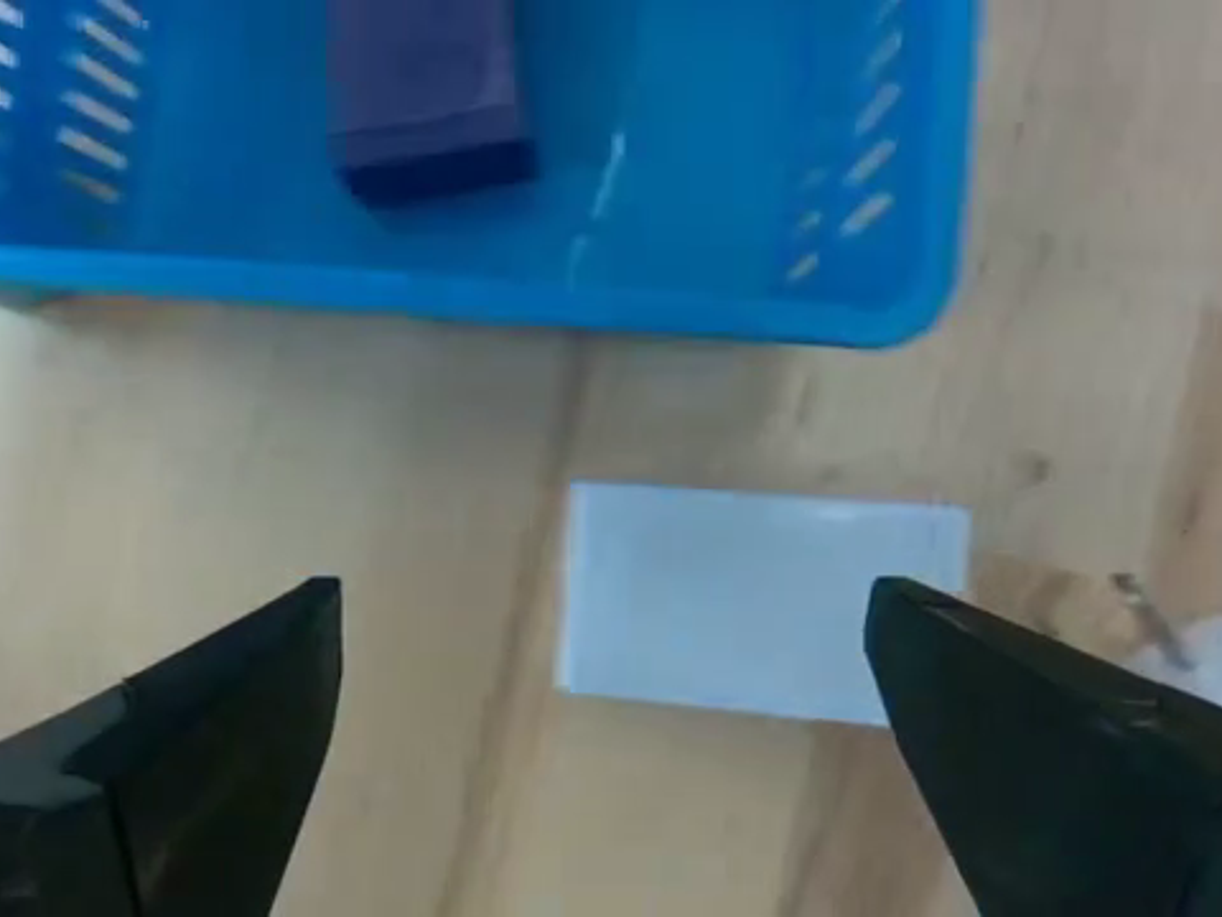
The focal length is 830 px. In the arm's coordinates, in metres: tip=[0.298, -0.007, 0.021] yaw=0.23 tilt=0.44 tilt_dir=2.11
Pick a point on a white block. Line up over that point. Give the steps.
White block: at (759, 604)
Spot straight below the gripper: (624, 590)
Gap right in the picture: about 0.023 m
Gap up in the picture: about -0.002 m
Picture right, in the arm's axes = (cos(yaw), sin(yaw)) = (cos(0.23), sin(0.23)) = (0.974, 0.228)
Picture up, in the arm's axes = (-sin(yaw), cos(yaw)) = (-0.228, 0.974)
Move = gap right * picture right + gap up * picture up = 0.023 * (0.974, 0.228) + (-0.002) * (-0.228, 0.974) = (0.023, 0.003) m
New position = tip + move = (0.298, -0.007) + (0.023, 0.003) = (0.321, -0.004) m
Length of the move = sqrt(0.023^2 + 0.003^2) = 0.023 m
Lined up before the move (within 0.02 m)? 0.023 >= 0.02, so no
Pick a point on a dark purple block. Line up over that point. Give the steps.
Dark purple block: at (428, 95)
Spot straight below the gripper: (624, 590)
Gap right in the picture: about -0.031 m
Gap up in the picture: about 0.085 m
Picture right, in the arm's axes = (cos(yaw), sin(yaw)) = (cos(0.23), sin(0.23)) = (0.974, 0.228)
Picture up, in the arm's axes = (-sin(yaw), cos(yaw)) = (-0.228, 0.974)
Move = gap right * picture right + gap up * picture up = -0.031 * (0.974, 0.228) + 0.085 * (-0.228, 0.974) = (-0.050, 0.076) m
New position = tip + move = (0.298, -0.007) + (-0.050, 0.076) = (0.248, 0.069) m
Length of the move = sqrt((-0.050)^2 + 0.076^2) = 0.091 m
Lined up before the move (within 0.02 m)? 0.091 >= 0.02, so no
